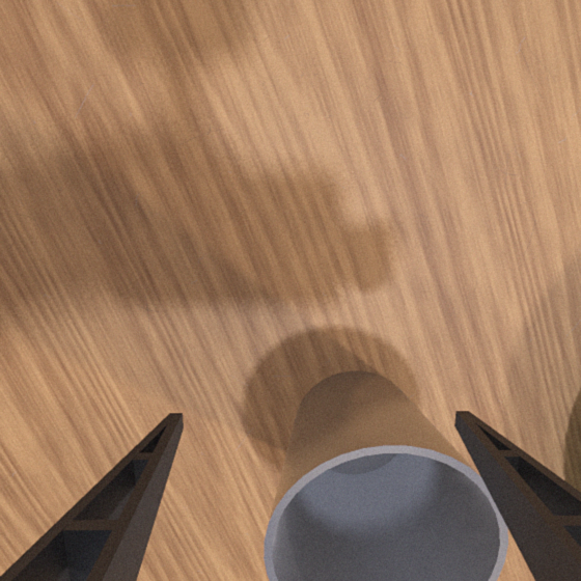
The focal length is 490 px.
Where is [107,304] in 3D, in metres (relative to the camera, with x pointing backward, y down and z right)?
(-0.235, 0.007, -0.088)

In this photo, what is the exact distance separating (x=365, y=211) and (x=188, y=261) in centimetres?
8.6

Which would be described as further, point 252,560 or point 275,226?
point 252,560

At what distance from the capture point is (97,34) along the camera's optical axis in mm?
202

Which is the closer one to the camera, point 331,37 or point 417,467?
point 331,37

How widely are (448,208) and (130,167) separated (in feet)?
0.477

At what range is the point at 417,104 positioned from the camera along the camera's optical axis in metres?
0.211

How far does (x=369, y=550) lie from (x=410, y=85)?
0.676 ft

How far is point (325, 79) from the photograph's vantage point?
208mm

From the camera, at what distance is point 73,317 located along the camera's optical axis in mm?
237

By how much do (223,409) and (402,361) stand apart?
0.095 m

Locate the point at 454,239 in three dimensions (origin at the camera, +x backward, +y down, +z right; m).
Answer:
(-0.228, -0.024, 0.077)

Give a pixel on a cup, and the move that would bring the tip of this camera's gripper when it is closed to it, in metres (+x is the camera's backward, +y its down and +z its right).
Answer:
(378,494), offset (-0.099, 0.064, 0.035)

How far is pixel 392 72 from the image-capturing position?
20.8cm

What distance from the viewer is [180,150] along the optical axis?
216 mm

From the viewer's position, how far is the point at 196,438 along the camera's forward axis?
0.842ft

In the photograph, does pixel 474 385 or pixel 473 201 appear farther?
pixel 474 385

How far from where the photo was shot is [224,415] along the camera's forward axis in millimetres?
253
